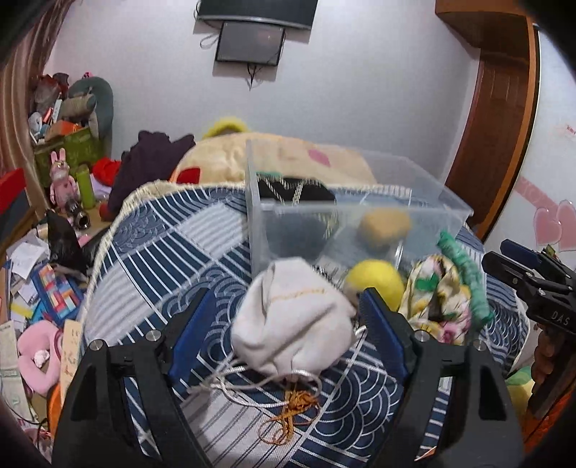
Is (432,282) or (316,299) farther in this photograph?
(432,282)

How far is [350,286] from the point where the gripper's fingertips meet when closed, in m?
0.049

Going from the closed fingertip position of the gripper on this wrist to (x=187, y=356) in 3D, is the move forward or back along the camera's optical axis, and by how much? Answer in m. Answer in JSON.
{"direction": "back", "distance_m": 0.060}

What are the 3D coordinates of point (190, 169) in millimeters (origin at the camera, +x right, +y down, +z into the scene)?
(-275, -177, 561)

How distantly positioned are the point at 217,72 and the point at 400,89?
1.359 m

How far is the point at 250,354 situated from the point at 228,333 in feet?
0.148

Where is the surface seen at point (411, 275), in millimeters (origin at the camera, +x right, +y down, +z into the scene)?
(95, 33, 150)

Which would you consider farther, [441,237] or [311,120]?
[311,120]

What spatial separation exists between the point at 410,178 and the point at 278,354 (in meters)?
0.315

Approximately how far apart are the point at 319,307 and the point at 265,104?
4.838 feet

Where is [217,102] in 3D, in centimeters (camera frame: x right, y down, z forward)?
(-45.9, -84.7, 120.6)

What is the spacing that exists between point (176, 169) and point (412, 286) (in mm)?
648

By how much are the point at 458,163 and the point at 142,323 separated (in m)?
2.476

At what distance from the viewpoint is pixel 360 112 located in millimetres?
1411

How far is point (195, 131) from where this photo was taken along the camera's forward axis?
1.293 metres

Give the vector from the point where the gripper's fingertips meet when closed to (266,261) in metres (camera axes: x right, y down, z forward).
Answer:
(-0.017, -0.012, 0.045)

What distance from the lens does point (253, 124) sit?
1355mm

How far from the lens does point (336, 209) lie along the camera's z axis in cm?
15.2

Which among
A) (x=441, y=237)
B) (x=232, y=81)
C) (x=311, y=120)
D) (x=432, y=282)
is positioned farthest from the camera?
(x=311, y=120)

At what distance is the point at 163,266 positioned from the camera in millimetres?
181

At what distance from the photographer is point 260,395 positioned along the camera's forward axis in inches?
4.40

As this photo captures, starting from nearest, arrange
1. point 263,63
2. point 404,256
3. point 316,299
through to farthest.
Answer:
point 316,299
point 404,256
point 263,63

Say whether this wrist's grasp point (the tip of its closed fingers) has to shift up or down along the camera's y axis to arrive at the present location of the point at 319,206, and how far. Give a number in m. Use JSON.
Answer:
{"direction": "up", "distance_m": 0.052}

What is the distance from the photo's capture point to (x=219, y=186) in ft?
1.008

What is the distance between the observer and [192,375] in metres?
0.113

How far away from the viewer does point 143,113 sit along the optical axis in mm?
1102

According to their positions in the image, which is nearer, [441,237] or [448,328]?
[448,328]
